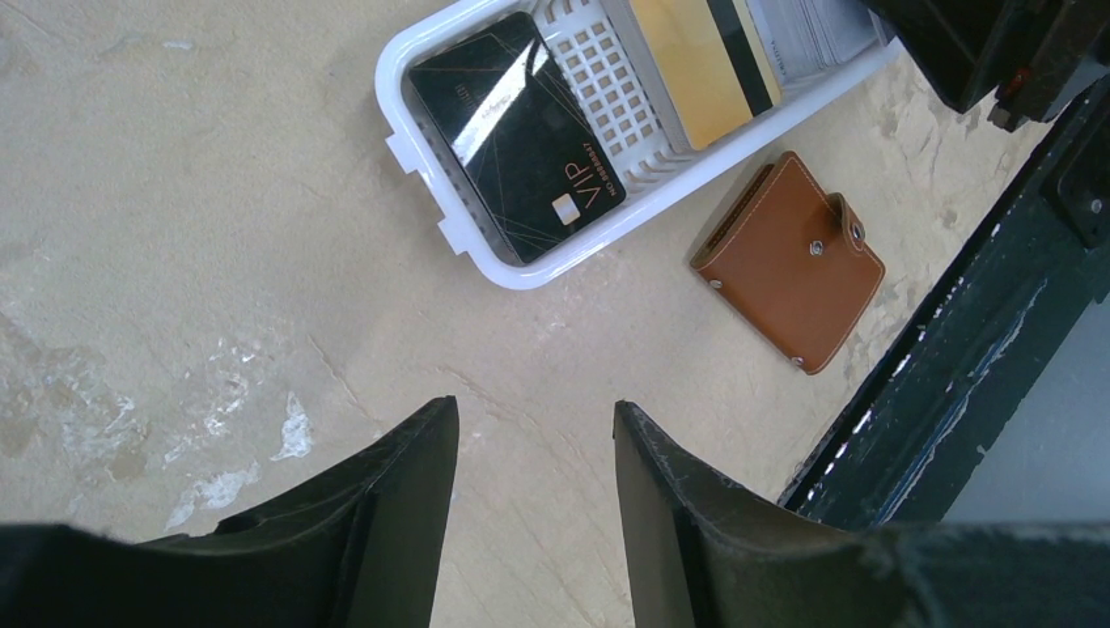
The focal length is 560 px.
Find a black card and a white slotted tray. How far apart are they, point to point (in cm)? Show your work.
Black card: pixel (491, 85), depth ≈ 21.6 cm
White slotted tray: pixel (660, 175), depth ≈ 25.8 cm
Difference across the image ≈ 7.6 cm
Depth difference = 25.8 - 21.6 = 4.2 cm
Total distance = sqrt(difference across the image^2 + depth difference^2) = sqrt(7.6^2 + 4.2^2) = 8.7 cm
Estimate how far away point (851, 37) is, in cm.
27.5
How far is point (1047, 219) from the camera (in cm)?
38.3
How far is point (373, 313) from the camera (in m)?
0.249
